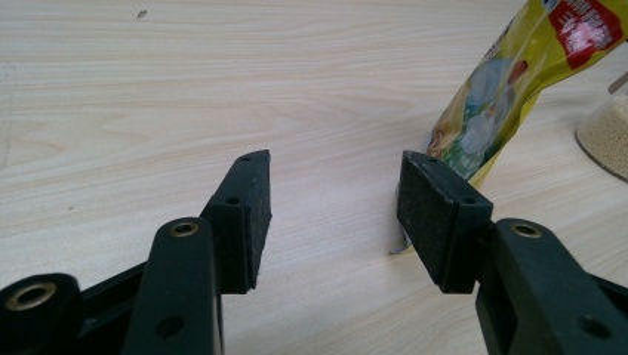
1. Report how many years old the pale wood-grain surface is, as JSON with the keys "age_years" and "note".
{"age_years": null, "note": "The age of the surface can't be told from the photo."}
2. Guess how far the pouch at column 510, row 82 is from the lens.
15.7 cm or so.
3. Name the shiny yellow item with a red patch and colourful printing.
A printed packaging bag
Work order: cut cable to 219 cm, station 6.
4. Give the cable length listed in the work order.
219 cm
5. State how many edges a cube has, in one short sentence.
A cube has 12 edges.
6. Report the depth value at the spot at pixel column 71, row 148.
17.2 cm, roughly.
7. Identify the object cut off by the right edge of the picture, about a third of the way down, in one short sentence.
It is a clear container holding small pale beige grains.
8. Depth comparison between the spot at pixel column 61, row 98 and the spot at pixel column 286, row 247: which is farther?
That would be the spot at pixel column 61, row 98.
